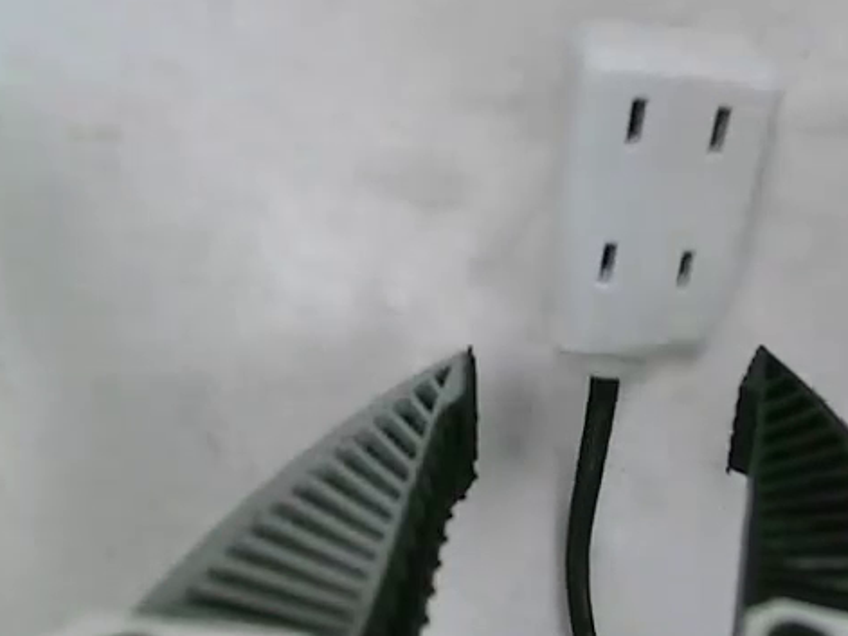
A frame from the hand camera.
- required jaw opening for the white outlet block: 3 cm.
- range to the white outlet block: 13 cm.
